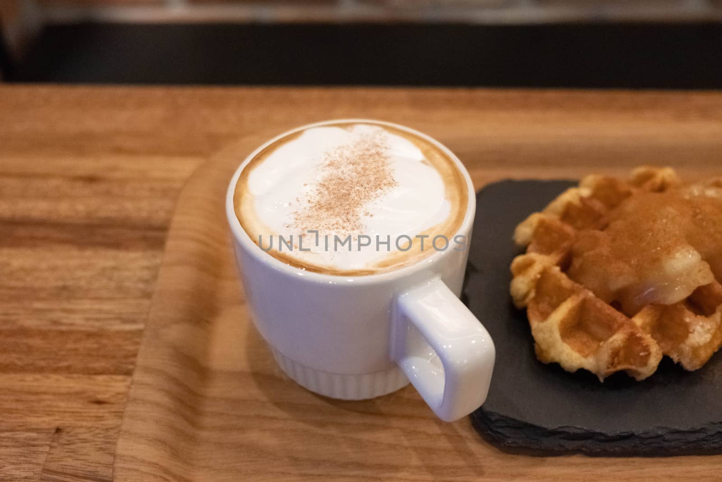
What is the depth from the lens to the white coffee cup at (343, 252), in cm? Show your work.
Edges: (360, 118), (360, 400)
Physical span parallel to the image plane: about 9.3 cm
Span in pixels = 400 - 118 = 282 px
Focal length: about 710 px
Distance = focal length * physical span / span in pixels = 710 * 9.3 / 282 = 23.4 cm
